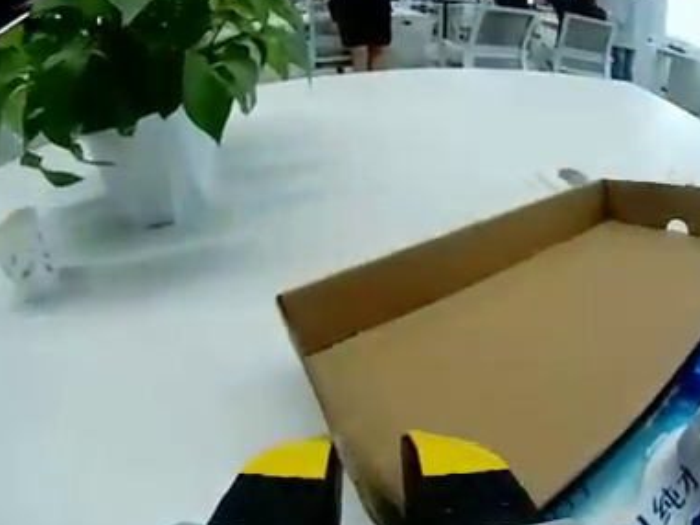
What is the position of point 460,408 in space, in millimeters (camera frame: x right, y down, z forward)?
(46, 61, 150)

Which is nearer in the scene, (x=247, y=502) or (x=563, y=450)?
(x=247, y=502)

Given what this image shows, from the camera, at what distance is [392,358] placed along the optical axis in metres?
0.20

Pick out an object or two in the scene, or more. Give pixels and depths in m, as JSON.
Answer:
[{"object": "potted green plant", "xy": [144, 67], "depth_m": 0.255}]

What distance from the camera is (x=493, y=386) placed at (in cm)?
15.8

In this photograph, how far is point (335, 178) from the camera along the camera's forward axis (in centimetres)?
43.8

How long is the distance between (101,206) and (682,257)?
63.4 cm

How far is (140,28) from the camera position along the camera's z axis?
230 mm

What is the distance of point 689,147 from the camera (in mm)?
505

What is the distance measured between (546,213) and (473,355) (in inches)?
5.65

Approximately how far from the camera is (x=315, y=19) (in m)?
2.51

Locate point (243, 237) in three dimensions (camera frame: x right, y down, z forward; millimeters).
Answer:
(-103, -24, 364)

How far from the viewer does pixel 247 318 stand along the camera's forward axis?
28.4cm

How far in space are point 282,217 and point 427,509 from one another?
0.34 meters

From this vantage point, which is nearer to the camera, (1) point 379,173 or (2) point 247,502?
(2) point 247,502

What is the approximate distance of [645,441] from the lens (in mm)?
124

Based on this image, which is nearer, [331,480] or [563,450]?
[331,480]

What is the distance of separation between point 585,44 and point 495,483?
3184 millimetres
